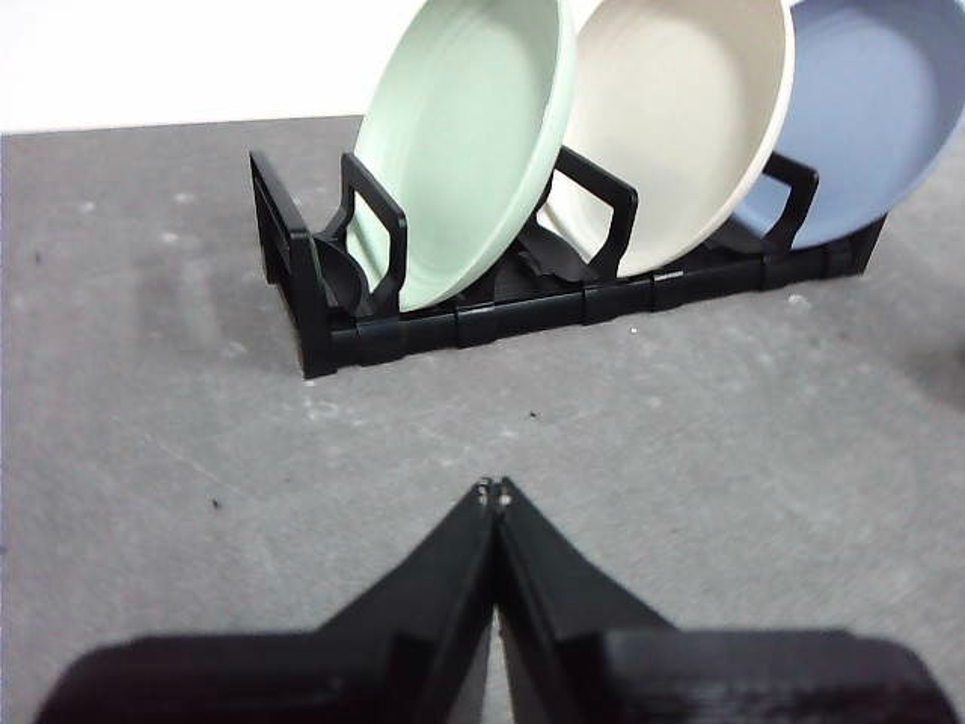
| estimated depth of the rack at x=540, y=287 | 16 inches. |
| side shift to align with the rack at x=540, y=287 | Right 1 inch. |
